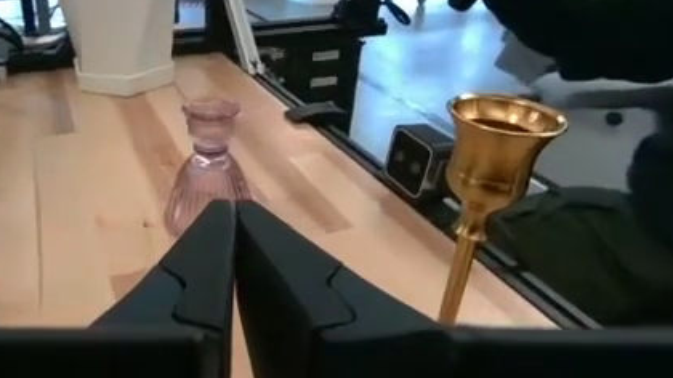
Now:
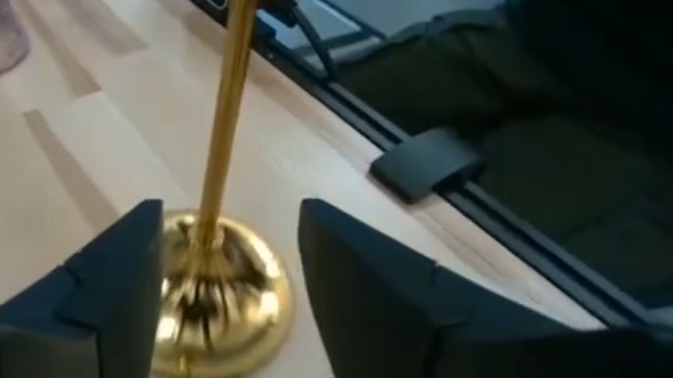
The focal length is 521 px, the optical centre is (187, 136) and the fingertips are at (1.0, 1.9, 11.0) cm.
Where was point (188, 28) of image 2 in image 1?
[385, 210]
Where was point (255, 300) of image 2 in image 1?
out of view
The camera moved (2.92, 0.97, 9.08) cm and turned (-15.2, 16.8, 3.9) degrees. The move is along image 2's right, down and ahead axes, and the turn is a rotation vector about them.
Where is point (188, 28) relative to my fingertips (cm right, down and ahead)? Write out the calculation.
Match in image 1: (385, 210)
Lens distortion: small
With the camera's turn undone = (385, 210) rotated by (15.2, -16.8, -3.9) degrees = (223, 62)
Disparity in x = 223 − 188 = 35 px
Pixels from centre = 223 − 187 = 36 px
Depth = (focal length × move right − pixels from centre × move ahead) ÷ disparity = (521 × 2.92 − 36 × 9.08) ÷ 35 = (1521.32 − 326.88) ÷ 35 = 1194.44 ÷ 35 = 34.1 cm
Right of the camera = (x − centre x) × depth ÷ focal length = (188 − 187) × 34.1 ÷ 521 = 0.1 cm
Down from the camera = (y − centre y) × depth ÷ focal length = (28 − 136) × 34.1 ÷ 521 = -7.1 cm
From the fingertips = (right, down, depth) − fingertips = (0.1, -7.1, 34.1) − (1.0, 1.9, 11.0) = (-0.9, -9.0, 23.1) cm
If I closed now, would that point be between the fingertips? no
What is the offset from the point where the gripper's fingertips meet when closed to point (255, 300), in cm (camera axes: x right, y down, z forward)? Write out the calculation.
Match in image 1: out of view, so can't triangulate
Estimated depth ≈ 18.2 cm
Right of the camera = (x − centre x) × depth ÷ focal length = (255 − 187) × 18.2 ÷ 521 = 2.4 cm
Down from the camera = (y − centre y) × depth ÷ focal length = (300 − 136) × 18.2 ÷ 521 = 5.7 cm
From the fingertips = (right, down, depth) − fingertips = (2.4, 5.7, 18.2) − (1.0, 1.9, 11.0) = (1.4, 3.8, 7.2) cm
If I closed now, would that point be between the fingertips? no
